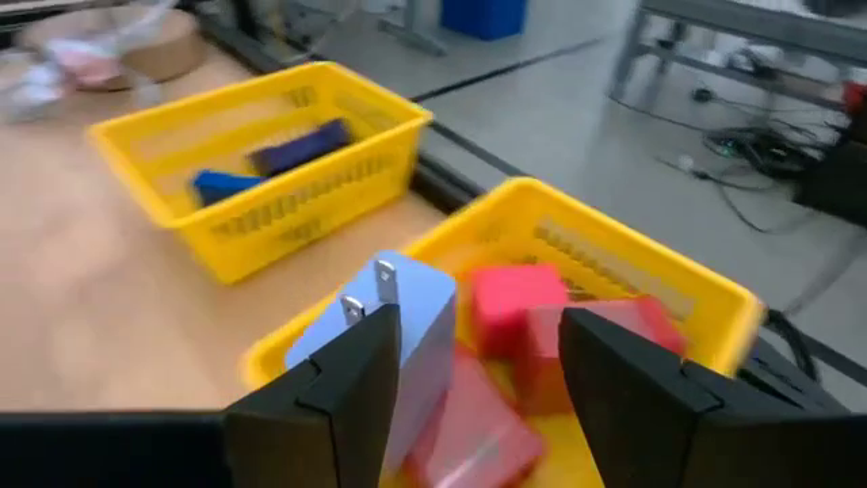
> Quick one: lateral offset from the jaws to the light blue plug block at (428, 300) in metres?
0.013m left
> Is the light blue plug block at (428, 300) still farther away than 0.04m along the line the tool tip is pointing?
no
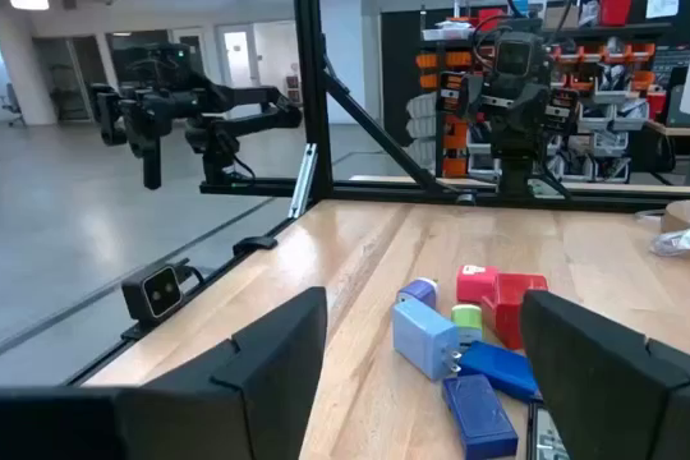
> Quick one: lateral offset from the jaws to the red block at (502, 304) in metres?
0.097m right
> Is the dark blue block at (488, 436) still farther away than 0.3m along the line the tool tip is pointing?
no
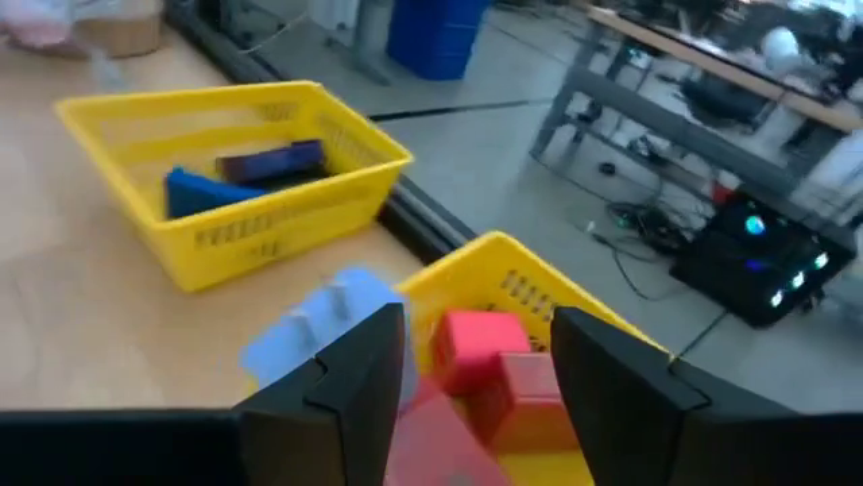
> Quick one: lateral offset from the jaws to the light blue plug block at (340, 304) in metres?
0.038m left
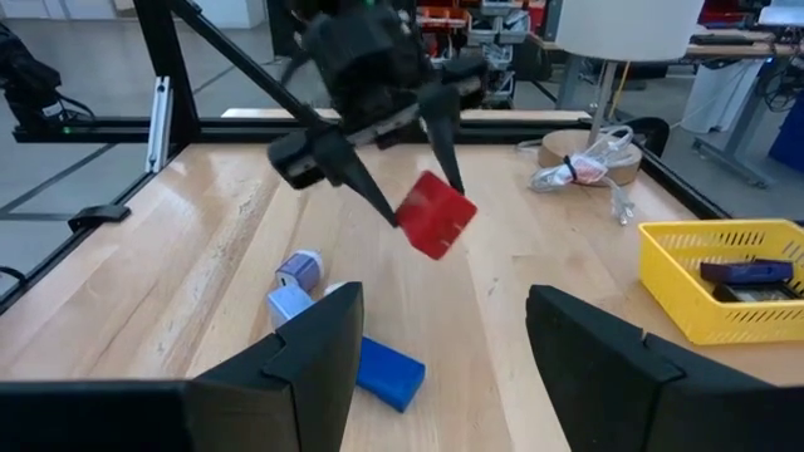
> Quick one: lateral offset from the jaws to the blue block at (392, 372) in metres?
0.019m left
